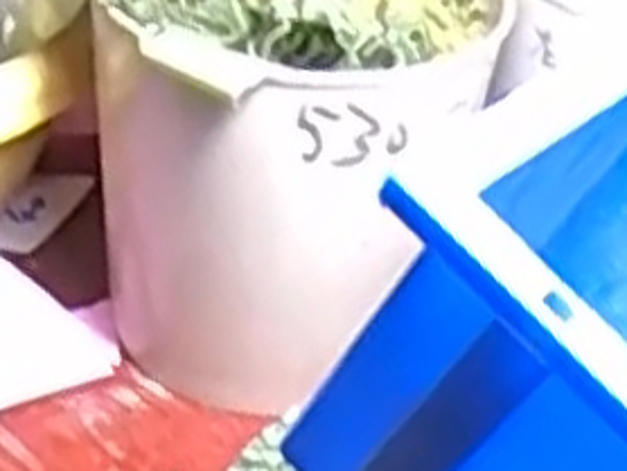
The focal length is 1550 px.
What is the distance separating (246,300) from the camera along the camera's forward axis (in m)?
0.439

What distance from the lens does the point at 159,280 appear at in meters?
0.447

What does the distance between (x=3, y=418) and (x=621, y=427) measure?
245mm

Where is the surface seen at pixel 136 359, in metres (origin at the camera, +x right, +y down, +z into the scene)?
(-0.054, 0.038, 0.472)

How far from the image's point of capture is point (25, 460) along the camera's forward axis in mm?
431

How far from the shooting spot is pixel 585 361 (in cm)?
24.3

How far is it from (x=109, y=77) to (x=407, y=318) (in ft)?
0.627

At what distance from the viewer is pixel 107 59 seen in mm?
434

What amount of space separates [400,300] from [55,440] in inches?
7.74

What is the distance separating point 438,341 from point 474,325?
1.2 cm

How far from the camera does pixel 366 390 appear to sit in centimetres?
28.6

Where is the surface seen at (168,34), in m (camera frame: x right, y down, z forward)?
(-0.036, -0.049, 0.384)

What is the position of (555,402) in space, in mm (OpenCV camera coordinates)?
(39, 27, 251)

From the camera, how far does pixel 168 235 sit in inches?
17.07

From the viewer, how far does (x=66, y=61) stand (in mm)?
458

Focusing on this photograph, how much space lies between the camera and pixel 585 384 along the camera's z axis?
245 mm

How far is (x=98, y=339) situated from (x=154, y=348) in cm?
2.7
